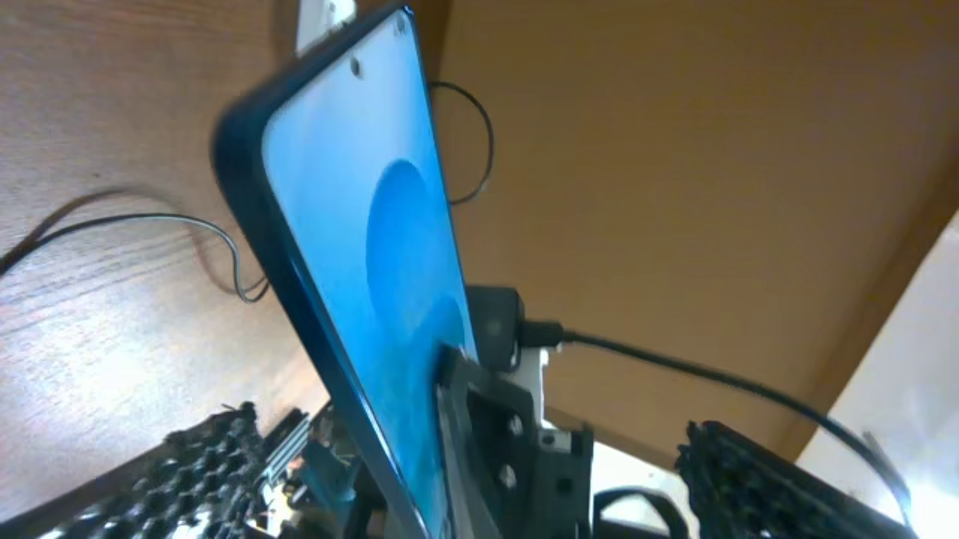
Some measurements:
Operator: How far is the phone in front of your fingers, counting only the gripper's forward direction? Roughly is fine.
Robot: 1 cm or so.
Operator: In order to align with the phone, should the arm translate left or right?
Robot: left
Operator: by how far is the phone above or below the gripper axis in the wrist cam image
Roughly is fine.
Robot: Jog 6 cm up.
